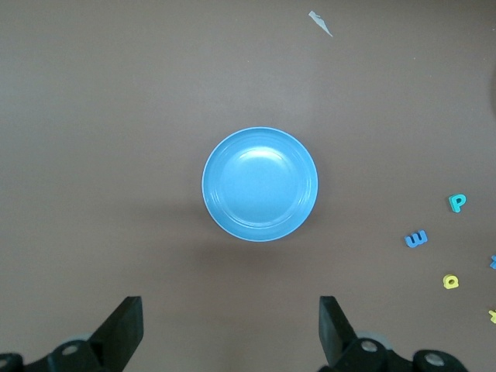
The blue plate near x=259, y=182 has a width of 0.20 metres.
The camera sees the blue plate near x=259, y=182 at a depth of 0.53 metres.
